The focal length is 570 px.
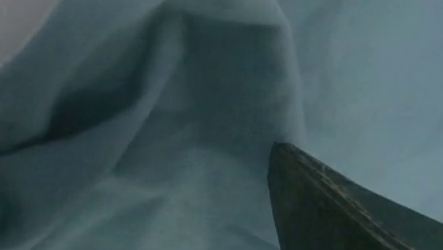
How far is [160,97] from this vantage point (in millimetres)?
155

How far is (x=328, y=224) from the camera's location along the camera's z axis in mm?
108

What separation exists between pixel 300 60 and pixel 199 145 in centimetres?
3.9

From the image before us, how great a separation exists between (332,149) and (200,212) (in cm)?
4.8

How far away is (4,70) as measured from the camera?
0.446 feet

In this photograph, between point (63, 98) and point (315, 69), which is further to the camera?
point (315, 69)

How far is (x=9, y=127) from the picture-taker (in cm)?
14.2

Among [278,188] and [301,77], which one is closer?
[278,188]

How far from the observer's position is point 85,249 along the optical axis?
0.17 meters

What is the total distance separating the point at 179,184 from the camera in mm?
169

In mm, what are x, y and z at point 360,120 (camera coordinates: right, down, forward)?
(43, -2, 190)

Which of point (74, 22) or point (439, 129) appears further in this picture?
point (439, 129)

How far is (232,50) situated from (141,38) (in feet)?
0.09

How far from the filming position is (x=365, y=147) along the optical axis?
195 mm

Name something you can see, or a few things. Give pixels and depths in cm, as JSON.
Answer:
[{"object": "teal cloth", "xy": [199, 19], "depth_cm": 14.8}]

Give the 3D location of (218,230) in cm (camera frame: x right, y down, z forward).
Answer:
(-0.2, 3.3, 18.1)

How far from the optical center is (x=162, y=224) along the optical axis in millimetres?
173
